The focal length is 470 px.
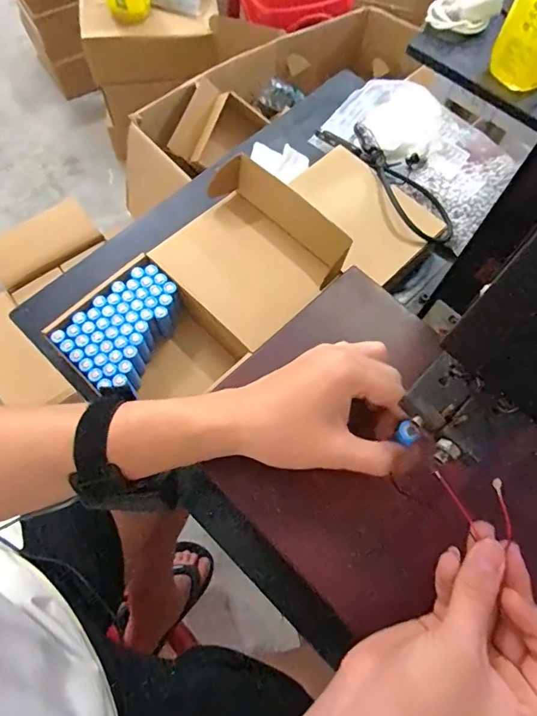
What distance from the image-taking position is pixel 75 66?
5.122 feet

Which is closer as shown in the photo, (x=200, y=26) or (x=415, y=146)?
(x=415, y=146)

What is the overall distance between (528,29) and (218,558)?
113.6 cm

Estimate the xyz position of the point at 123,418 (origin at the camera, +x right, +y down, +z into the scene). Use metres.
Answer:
(-0.096, 0.040, 0.314)

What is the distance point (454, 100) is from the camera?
68.9cm

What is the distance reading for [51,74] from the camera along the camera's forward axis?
163.7 cm

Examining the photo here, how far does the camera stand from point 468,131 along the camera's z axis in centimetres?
59.0

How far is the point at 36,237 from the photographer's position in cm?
133.0

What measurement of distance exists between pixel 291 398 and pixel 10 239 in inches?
51.15

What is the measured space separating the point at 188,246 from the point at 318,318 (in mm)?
210

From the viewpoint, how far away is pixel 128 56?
130.5 cm

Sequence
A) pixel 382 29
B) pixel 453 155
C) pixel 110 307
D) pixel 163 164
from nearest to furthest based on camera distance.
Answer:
pixel 110 307, pixel 453 155, pixel 163 164, pixel 382 29

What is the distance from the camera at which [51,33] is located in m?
1.479

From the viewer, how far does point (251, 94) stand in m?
1.184

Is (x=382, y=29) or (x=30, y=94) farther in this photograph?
(x=30, y=94)

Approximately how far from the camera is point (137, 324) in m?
0.475

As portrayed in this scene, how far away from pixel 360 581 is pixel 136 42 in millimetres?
1446

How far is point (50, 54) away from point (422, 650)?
6.173ft

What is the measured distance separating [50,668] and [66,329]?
0.977 feet

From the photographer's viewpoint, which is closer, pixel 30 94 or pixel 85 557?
pixel 85 557

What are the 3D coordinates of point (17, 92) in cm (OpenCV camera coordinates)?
(-87.9, -93.2, 166.2)

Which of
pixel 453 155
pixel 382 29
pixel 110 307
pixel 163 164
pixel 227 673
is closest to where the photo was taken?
pixel 110 307

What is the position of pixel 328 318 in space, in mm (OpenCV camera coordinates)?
(51, -34, 404)
